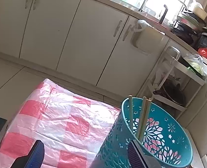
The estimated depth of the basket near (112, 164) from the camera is 18.3cm.
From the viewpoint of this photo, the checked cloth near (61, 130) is 31.1cm away.
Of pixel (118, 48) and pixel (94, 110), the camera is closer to pixel (94, 110).
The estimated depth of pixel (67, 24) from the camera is 107.7cm.
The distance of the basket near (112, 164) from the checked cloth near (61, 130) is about 16.7cm.
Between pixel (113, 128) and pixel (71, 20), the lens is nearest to pixel (113, 128).
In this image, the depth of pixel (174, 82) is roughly 120.4cm.
